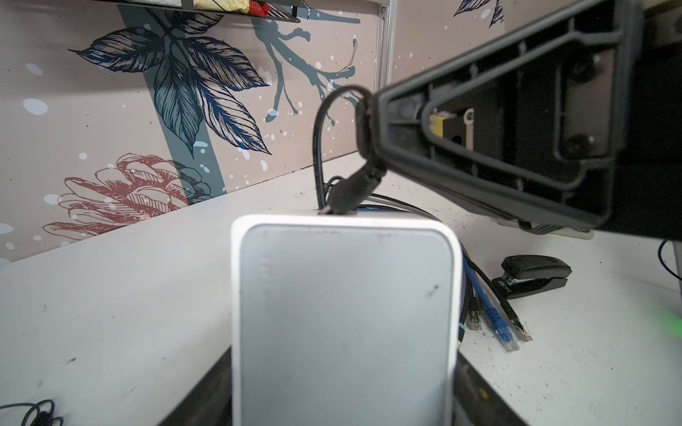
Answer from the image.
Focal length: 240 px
How wide should I open the fingers to get around the stapler near (534,274)? I need it in inches. No need to be exact. -> Approximately 2 inches.
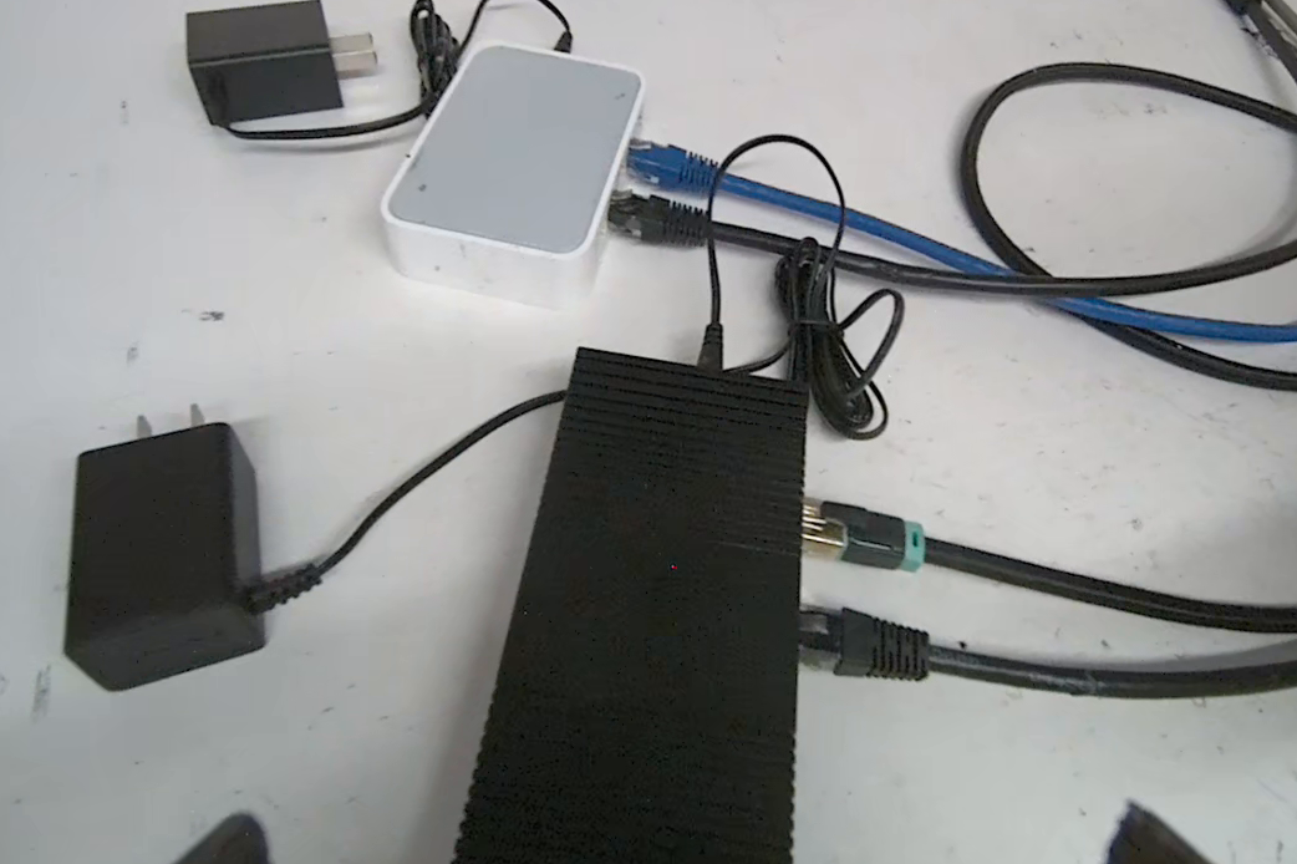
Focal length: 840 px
How wide should I open the fingers to get around the small white box near (492,208)? I need it in inches. No need to be exact. -> Approximately 3 inches.
